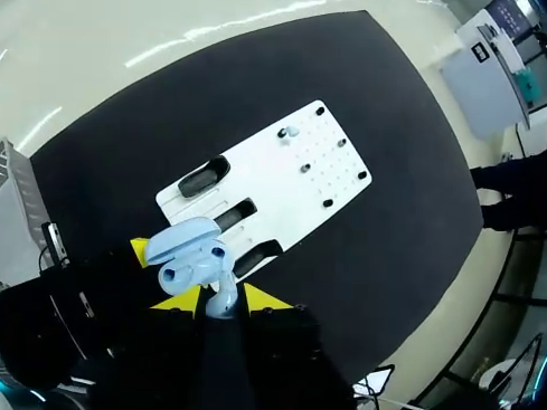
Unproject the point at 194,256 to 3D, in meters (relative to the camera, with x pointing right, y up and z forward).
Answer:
(-0.047, -0.031, 0.133)

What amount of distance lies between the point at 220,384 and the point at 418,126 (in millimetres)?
616

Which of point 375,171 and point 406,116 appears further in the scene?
point 406,116

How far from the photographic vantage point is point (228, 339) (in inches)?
11.53

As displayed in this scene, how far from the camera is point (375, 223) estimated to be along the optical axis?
0.371m

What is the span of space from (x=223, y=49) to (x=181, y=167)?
0.734ft

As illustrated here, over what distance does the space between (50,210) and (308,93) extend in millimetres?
461

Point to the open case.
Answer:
(186, 256)

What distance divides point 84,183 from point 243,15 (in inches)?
18.16

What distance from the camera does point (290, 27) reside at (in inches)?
14.90

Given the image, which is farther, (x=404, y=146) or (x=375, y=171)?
(x=404, y=146)

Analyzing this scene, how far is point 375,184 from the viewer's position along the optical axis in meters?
0.378

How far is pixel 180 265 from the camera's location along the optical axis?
0.132 meters

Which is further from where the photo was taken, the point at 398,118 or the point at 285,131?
the point at 398,118

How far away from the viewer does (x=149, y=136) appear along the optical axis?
0.294 metres

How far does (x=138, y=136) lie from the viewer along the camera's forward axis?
0.951 ft

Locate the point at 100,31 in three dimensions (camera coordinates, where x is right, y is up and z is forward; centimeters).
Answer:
(-35.2, 38.6, 30.3)

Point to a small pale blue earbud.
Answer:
(218, 299)

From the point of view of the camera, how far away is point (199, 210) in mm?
297
